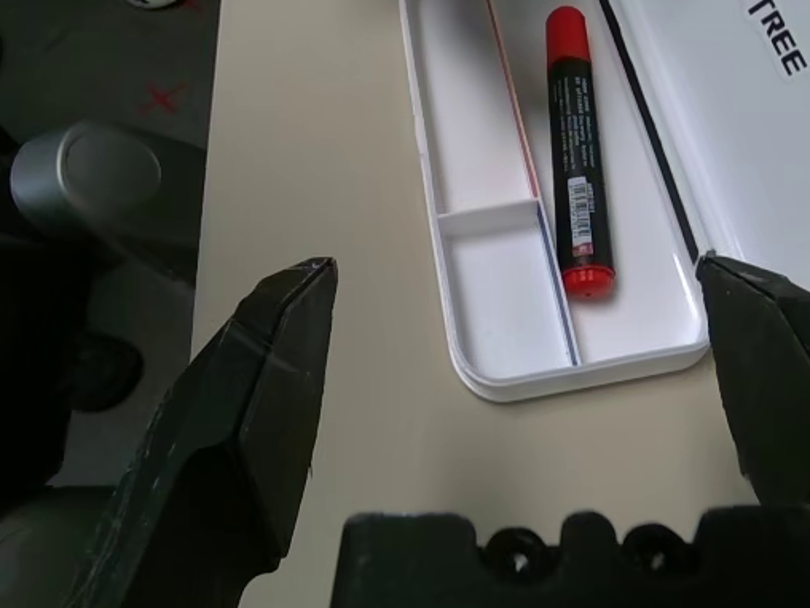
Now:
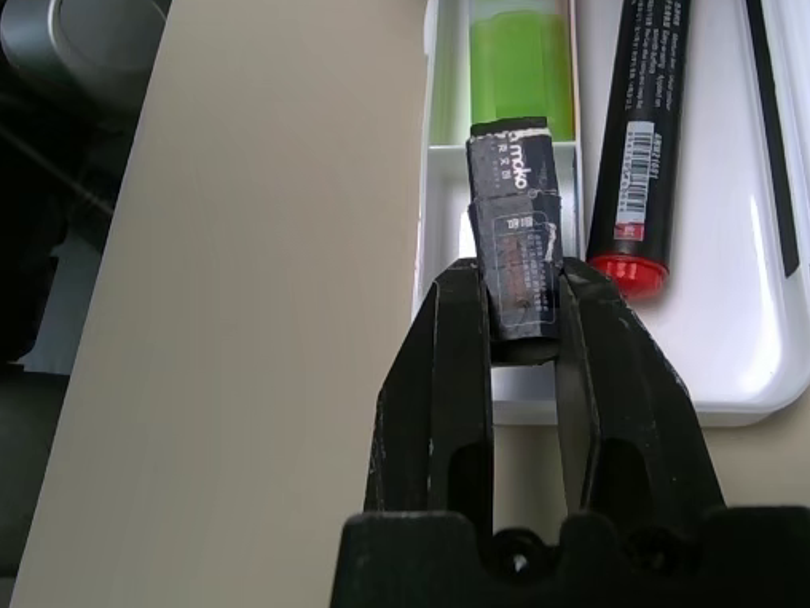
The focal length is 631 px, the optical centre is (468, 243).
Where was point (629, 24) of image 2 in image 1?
[555, 115]
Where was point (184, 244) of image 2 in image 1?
hidden
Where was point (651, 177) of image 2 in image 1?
[590, 212]
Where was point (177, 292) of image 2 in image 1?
hidden
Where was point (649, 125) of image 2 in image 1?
[582, 178]
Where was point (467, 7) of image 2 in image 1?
[441, 117]
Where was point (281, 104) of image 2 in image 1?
[315, 202]
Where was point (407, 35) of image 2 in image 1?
[400, 142]
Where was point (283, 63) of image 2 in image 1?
[311, 173]
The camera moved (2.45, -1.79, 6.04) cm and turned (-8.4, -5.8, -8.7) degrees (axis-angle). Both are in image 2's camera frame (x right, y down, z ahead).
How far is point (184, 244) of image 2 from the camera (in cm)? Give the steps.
In image 1: hidden, so can't triangulate
Depth by eye ≈ 16.3 cm
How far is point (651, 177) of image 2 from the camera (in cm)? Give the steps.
In image 1: (590, 212)
Lens distortion: small
With the camera's turn undone = (590, 212) rotated by (8.4, 5.8, 8.7) degrees = (671, 141)
Shift in y = 141 − 177 = -36 px
Pixels from centre = 141 − 243 = -102 px
Depth = (focal length × move down − pixels from centre × move ahead) ÷ shift = (631 × (-1.79) − (-102) × 6.04) ÷ (-36) = (-1129.49 − (-616.08)) ÷ (-36) = -513.41 ÷ (-36) = 14.3 cm
